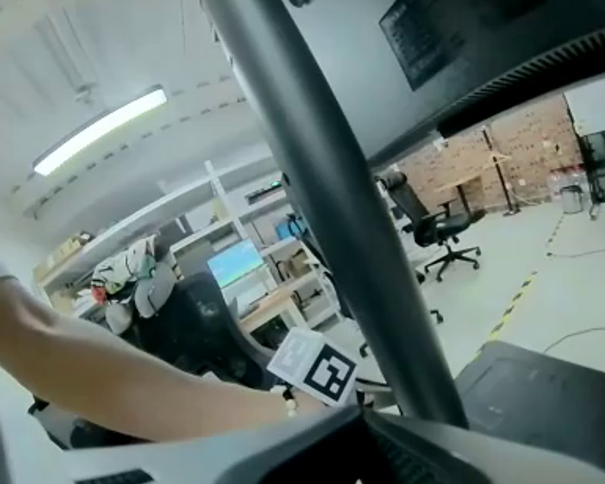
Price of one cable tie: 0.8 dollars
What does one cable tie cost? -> One cable tie costs 0.8 dollars.
Which one is less deep in the scene, the pole at (x=329, y=197) or pixel (x=436, y=271)? -> the pole at (x=329, y=197)
Find the distance between pixel (x=560, y=294) and the camera. -> 3.0 ft
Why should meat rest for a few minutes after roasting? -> Resting lets the meat hold on to more of its juices when it is cut.
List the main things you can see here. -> There is a person's arm, a thick dark pole, office chairs, a lit screen, white shelves, a ceiling light and a white piece with a black square marker on it.
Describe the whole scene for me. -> This is a tilted, wide view of a bright indoor workspace with white shelves, office chairs and a lit screen. A bare arm reaches in from the left, and a thick dark pole crosses the middle. A brick-patterned wall and a pale floor with yellow and black striped tape are on the right.
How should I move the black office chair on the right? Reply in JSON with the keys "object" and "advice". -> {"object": "black office chair", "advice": "Hold it by the backrest and roll it slowly on its wheels, keeping clear of the cable on the floor."}
